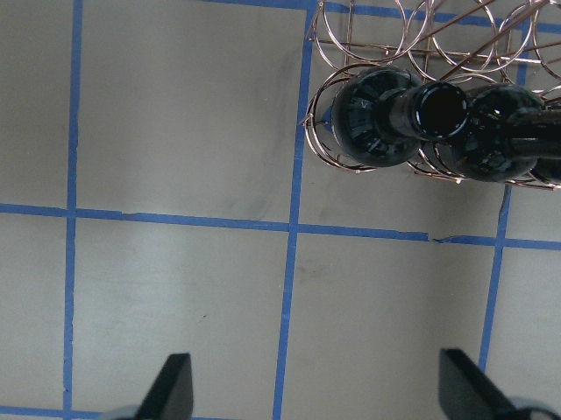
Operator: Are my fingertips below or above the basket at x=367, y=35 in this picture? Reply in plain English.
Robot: In the picture, the fingertips are below the basket at x=367, y=35.
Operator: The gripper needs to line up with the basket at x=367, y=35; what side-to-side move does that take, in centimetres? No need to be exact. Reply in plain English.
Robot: The side offset from the fingertips to the basket at x=367, y=35 works out to 8 centimetres right.
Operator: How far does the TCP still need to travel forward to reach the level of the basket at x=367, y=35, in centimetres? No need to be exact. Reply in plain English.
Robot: For the fingertips to be even with the basket at x=367, y=35, the arm must advance 30 centimetres.
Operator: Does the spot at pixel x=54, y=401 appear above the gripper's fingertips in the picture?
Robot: No.
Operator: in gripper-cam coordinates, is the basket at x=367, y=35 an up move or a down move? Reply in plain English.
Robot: To point right at the basket at x=367, y=35, the image-frame shift for the gripper is up.
